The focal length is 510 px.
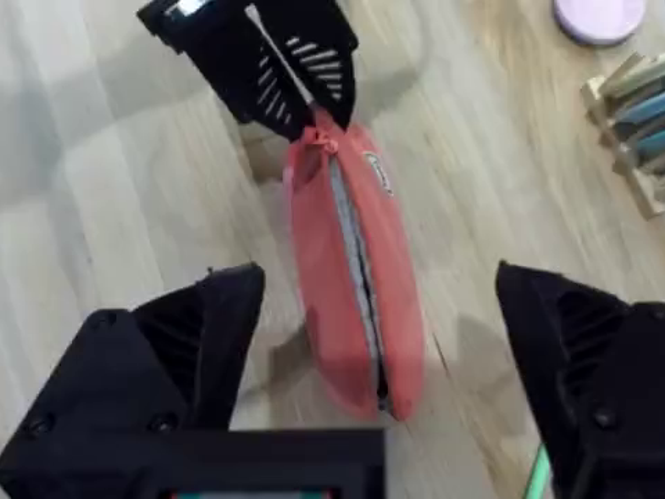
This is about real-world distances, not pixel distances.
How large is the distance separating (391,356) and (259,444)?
0.208 metres

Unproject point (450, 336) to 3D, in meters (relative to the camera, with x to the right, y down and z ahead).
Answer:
(0.092, 0.068, 0.389)

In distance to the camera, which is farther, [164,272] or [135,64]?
[135,64]

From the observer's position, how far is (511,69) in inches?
16.89

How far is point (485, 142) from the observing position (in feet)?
1.370

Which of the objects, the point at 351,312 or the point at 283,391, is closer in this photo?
the point at 351,312

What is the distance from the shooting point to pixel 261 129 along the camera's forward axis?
425 mm

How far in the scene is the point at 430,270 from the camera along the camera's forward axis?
39.9 centimetres

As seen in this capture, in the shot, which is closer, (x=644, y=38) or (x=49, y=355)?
(x=49, y=355)

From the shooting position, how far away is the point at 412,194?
1.348ft

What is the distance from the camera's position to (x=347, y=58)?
0.994 feet

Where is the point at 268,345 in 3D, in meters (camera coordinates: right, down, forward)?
(-0.048, 0.073, 0.393)

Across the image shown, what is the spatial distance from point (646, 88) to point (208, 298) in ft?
1.134

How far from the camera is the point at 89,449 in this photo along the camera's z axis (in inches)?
4.15

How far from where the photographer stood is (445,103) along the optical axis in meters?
0.425

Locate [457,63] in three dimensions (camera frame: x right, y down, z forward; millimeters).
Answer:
(109, -163, 432)

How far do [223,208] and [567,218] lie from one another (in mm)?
280

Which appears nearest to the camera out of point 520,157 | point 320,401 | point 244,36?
point 244,36

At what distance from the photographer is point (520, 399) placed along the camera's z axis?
379mm

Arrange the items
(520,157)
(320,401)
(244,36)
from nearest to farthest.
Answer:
(244,36), (320,401), (520,157)

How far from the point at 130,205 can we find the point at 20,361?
138 mm

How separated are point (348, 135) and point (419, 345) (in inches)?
5.88

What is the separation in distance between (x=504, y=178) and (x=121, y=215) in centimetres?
31.1
